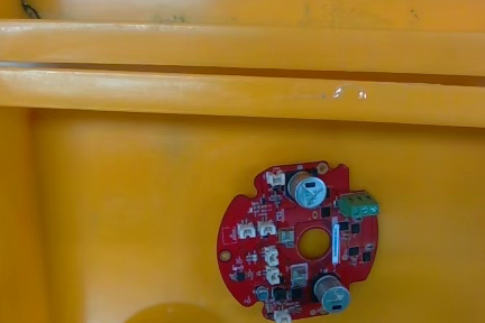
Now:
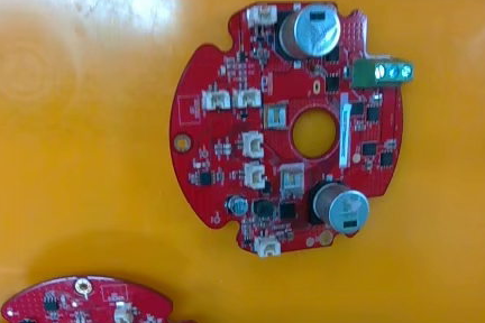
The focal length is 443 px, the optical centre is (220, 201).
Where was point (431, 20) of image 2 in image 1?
[396, 165]
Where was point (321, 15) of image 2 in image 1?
[313, 184]
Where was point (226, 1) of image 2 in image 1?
[252, 160]
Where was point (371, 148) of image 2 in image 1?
[355, 250]
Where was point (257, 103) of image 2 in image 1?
[273, 232]
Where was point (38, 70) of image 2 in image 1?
[131, 206]
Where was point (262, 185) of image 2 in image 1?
[277, 281]
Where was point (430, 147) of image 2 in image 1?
[399, 247]
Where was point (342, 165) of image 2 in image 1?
[335, 262]
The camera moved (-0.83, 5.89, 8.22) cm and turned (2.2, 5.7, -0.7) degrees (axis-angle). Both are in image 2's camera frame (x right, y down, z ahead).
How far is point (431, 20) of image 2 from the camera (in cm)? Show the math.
In image 1: (396, 165)
Lens distortion: small
Without the rotation = (396, 165) rotated by (-2.2, -5.7, 0.7) degrees = (347, 185)
Shift in y = 185 − 20 = 165 px
Pixels from centre = 185 − 201 = -16 px
Depth = (focal length × move down − pixels from centre × move ahead) ÷ shift = (443 × 5.89 − (-16) × 8.22) ÷ 165 = (2609.27 − (-131.52)) ÷ 165 = 2740.79 ÷ 165 = 16.6 cm
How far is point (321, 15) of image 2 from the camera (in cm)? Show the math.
In image 1: (313, 184)
Lens distortion: small
Without the rotation = (313, 184) rotated by (-2.2, -5.7, 0.7) degrees = (268, 202)
Shift in y = 202 − 15 = 187 px
Pixels from centre = 202 − 201 = 1 px
Depth = (focal length × move down − pixels from centre × move ahead) ÷ shift = (443 × 5.89 − 1 × 8.22) ÷ 187 = (2609.27 − 8.22) ÷ 187 = 2601.05 ÷ 187 = 13.9 cm
